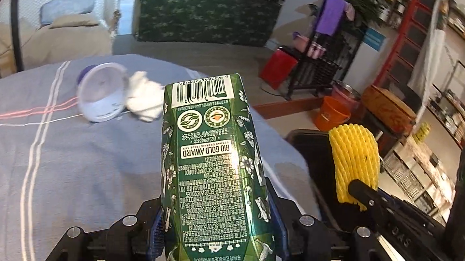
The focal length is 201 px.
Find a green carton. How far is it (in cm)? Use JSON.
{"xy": [215, 203], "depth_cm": 8.5}
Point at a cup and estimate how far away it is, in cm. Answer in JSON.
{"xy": [101, 95], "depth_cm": 25.0}
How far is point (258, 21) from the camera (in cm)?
240.6
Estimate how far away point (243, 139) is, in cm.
10.0
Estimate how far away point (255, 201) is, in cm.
8.6
